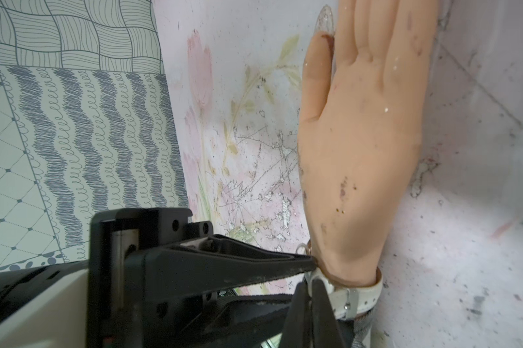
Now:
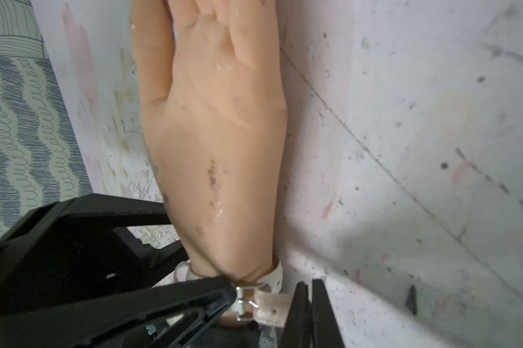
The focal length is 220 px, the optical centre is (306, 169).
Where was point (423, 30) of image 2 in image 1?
out of view
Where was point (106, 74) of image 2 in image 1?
[225, 87]
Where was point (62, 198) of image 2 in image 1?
[163, 188]
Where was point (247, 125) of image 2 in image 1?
moved
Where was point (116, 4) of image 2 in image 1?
[251, 30]
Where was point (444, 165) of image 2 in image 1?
out of view
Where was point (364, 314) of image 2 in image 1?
out of view
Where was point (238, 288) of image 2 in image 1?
moved
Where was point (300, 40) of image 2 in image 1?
[495, 62]
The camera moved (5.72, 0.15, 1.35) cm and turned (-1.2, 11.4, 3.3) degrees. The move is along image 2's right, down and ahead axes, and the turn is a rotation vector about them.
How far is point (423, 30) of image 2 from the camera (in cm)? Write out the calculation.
In image 1: out of view, so can't triangulate
Depth by eye ≈ 6.3 cm
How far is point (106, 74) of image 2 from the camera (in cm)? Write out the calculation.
In image 1: (225, 87)
Lens distortion: small, but non-square pixels can throw off triangulation
Depth by eye ≈ 24.4 cm
